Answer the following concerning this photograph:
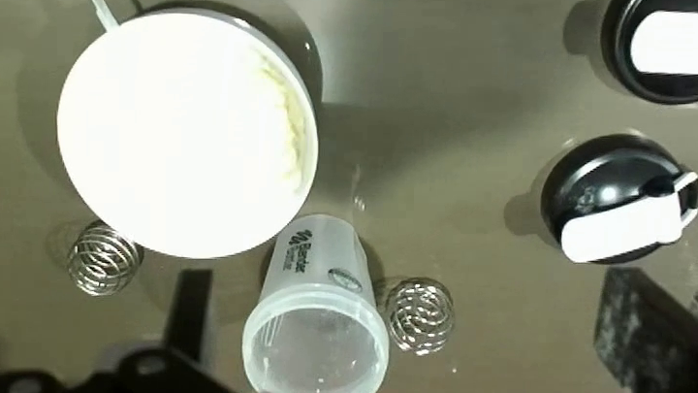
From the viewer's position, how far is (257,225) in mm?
466

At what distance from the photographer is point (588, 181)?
0.50 metres

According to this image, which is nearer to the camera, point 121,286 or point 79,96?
point 79,96

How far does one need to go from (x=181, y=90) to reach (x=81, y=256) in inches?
7.94

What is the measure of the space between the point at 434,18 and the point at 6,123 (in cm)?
31.4

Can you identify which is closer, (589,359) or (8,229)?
(8,229)

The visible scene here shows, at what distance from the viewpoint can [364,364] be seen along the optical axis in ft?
1.45

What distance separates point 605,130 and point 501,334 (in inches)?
7.12

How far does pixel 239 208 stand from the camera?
0.47 metres

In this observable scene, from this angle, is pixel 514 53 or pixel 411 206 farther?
pixel 411 206

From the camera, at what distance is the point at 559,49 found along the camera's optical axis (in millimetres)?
488

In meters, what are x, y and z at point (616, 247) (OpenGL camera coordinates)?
(0.180, -0.036, -0.503)

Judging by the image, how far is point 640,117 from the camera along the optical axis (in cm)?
50.8

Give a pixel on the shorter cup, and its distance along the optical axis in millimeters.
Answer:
[317, 295], 417 millimeters

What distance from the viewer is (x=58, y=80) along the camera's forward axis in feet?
1.61

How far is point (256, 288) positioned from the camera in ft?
1.86

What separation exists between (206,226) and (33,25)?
18.2cm

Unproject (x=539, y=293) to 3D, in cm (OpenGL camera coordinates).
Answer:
(14.7, -7.6, -56.9)
